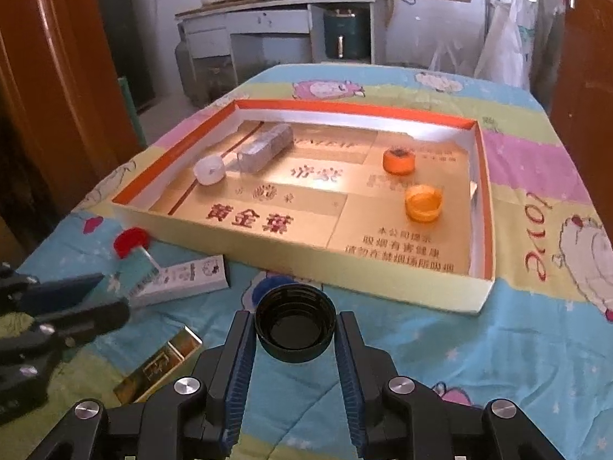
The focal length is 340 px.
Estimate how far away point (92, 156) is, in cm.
34.3
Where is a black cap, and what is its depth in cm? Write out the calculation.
Location: (295, 335)
Edge pixels: (293, 283), (299, 363)
Apparent span = √((299 − 293)² + (363 − 283)²) = 80 px
Real span ≈ 3.0 cm
Depth = focal length × real span / apparent span = 340 × 3.0 / 80 = 12.8 cm
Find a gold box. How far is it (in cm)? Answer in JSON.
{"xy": [162, 365], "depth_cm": 16.7}
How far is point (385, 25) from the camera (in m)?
1.63
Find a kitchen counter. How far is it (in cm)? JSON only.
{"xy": [275, 17], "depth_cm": 150.7}
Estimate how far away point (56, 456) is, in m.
0.05
